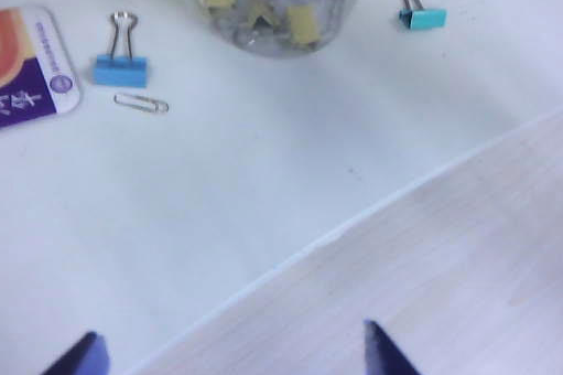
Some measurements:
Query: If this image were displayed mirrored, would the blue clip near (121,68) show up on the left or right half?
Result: right
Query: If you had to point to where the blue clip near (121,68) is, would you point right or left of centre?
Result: left
